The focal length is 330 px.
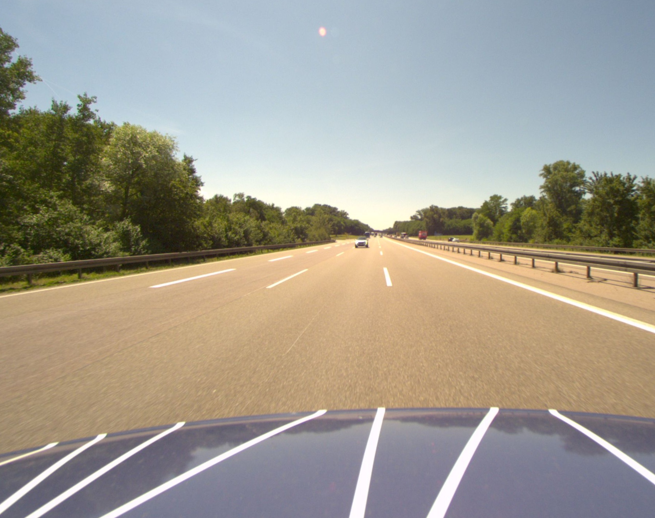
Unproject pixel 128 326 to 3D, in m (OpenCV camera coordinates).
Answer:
(-3.74, 1.28, 7.35)

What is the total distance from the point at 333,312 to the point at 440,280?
230 inches

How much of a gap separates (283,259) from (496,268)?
15316 mm

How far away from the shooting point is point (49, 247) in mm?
18395

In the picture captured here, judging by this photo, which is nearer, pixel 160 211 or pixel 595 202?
pixel 160 211

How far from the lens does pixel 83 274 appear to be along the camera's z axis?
57.4 ft

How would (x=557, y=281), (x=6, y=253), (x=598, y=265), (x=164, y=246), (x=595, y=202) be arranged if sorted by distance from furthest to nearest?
(x=595, y=202)
(x=164, y=246)
(x=6, y=253)
(x=557, y=281)
(x=598, y=265)

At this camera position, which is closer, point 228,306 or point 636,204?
point 228,306

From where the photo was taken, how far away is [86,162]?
22.0 metres

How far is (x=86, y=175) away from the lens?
1011 inches

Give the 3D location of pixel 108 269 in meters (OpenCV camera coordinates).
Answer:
(-10.85, 0.47, 19.32)

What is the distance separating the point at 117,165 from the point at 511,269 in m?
23.3

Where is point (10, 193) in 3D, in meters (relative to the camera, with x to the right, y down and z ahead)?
(-14.76, -3.20, 18.63)

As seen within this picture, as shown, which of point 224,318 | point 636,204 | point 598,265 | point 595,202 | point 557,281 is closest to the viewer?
point 224,318

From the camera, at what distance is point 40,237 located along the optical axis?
18.2m

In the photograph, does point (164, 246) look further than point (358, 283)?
Yes

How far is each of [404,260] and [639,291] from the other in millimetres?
13788

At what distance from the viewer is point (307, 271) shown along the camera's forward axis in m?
16.6

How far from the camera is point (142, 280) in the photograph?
15.4 meters

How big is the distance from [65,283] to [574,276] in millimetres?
19374

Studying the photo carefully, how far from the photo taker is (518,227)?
2705 inches

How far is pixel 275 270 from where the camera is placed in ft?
58.4

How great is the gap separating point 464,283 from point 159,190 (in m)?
22.1
